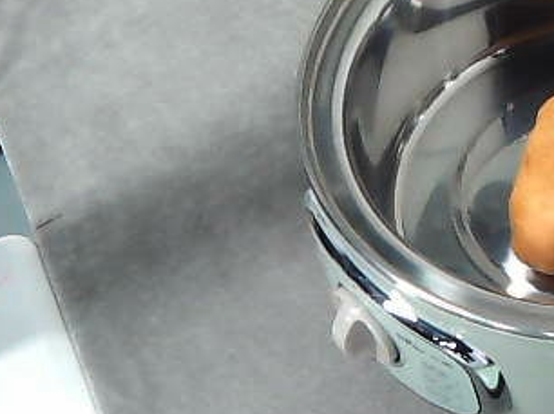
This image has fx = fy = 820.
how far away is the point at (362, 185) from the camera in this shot Roughly 342 mm.
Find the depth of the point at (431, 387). 328 mm or so.
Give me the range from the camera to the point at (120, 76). Roughly 595 mm from the viewpoint.
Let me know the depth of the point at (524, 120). Close to 424 mm.
